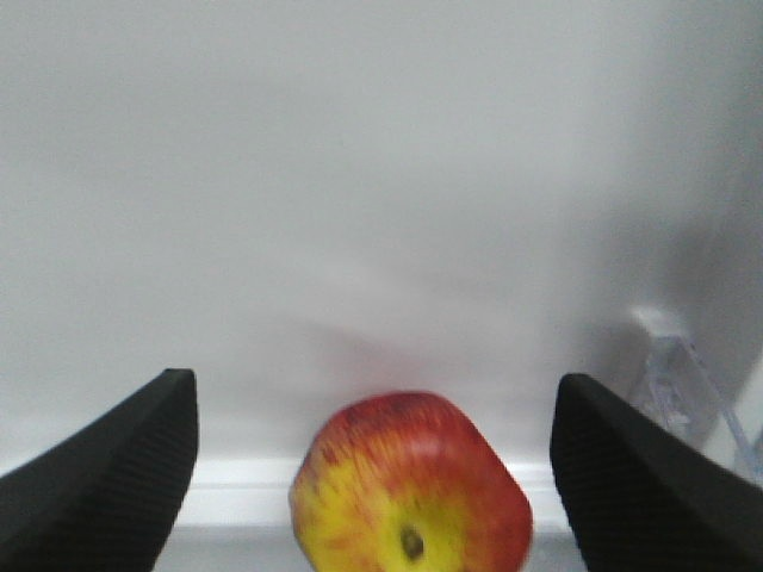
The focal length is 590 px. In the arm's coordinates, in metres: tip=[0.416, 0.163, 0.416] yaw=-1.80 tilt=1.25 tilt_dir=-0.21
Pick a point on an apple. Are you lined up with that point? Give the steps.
Apple: at (401, 489)
Where the gripper would land if lowered vertically: (390, 565)
Gap right in the image ~ 0.003 m
Gap up in the image ~ 0.016 m
Image right, in the arm's axes = (cos(yaw), sin(yaw)) = (cos(-1.80), sin(-1.80)) = (-0.227, -0.974)
Image up, in the arm's axes = (-sin(yaw), cos(yaw)) = (0.974, -0.227)
Move = gap right * image right + gap up * image up = 0.003 * (-0.227, -0.974) + 0.016 * (0.974, -0.227) = (0.015, -0.007) m
Target = tip + move = (0.416, 0.163) + (0.015, -0.007) = (0.431, 0.156) m
Length of the move = sqrt(0.015**2 + (-0.007)**2) = 0.017 m
Lined up (within 0.02 m)? 0.017 < 0.02, so yes
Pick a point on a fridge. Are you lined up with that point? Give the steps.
Fridge: at (318, 205)
Where the gripper would land if lowered vertically: (390, 565)
Gap right in the image ~ -0.022 m
Gap up in the image ~ 0.088 m
Image right, in the arm's axes = (cos(yaw), sin(yaw)) = (cos(-1.80), sin(-1.80)) = (-0.227, -0.974)
Image up, in the arm's axes = (-sin(yaw), cos(yaw)) = (0.974, -0.227)
Move = gap right * image right + gap up * image up = -0.022 * (-0.227, -0.974) + 0.088 * (0.974, -0.227) = (0.091, 0.001) m
Target = tip + move = (0.416, 0.163) + (0.091, 0.001) = (0.507, 0.164) m
Length of the move = sqrt(0.091**2 + 0.001**2) = 0.091 m
Lined up (within 0.02 m)? 0.091 >= 0.02, so no
